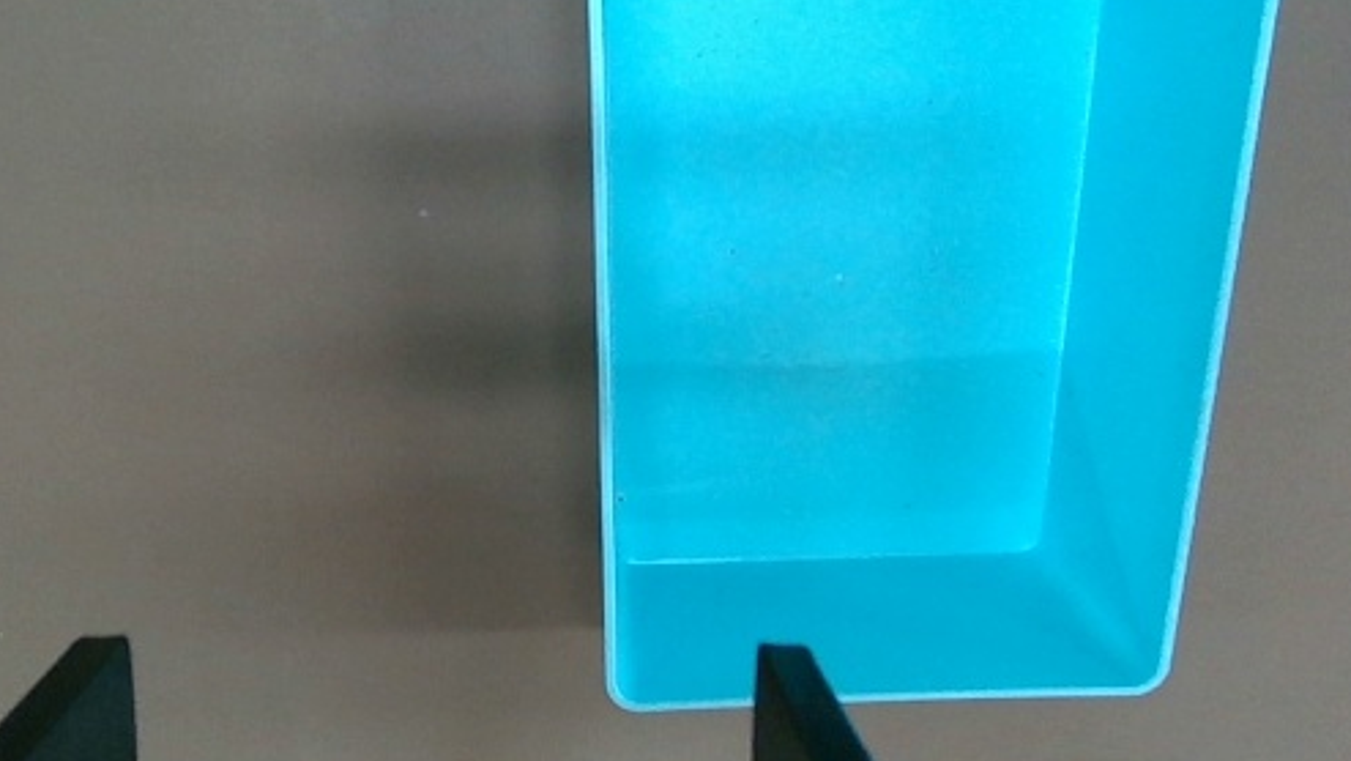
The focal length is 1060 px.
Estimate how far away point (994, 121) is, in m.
0.477
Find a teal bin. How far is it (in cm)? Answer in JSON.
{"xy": [920, 171], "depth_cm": 48.5}
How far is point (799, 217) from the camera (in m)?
0.493
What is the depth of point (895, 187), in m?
0.487
